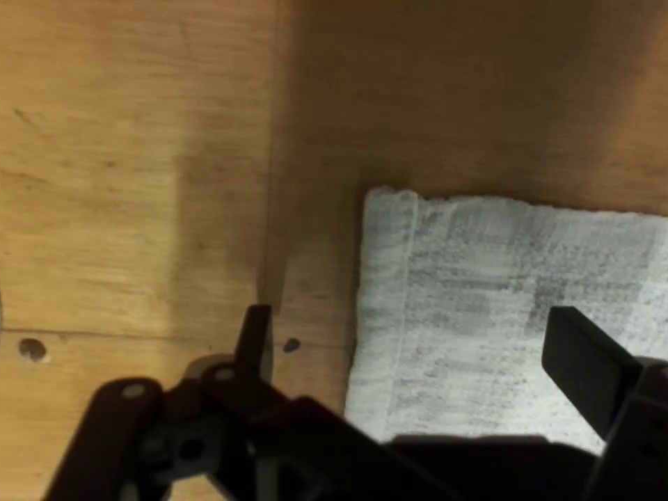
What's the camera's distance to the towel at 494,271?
Estimated at 172 millimetres.
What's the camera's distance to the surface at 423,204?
Estimated at 161 millimetres.
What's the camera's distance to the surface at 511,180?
Estimated at 160 millimetres.
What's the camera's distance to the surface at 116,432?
Estimated at 93 millimetres.
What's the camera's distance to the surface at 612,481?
Estimated at 76 millimetres.
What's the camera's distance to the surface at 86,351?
Estimated at 176 millimetres.
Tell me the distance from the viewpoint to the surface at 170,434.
The surface at 170,434 sits about 108 millimetres away.
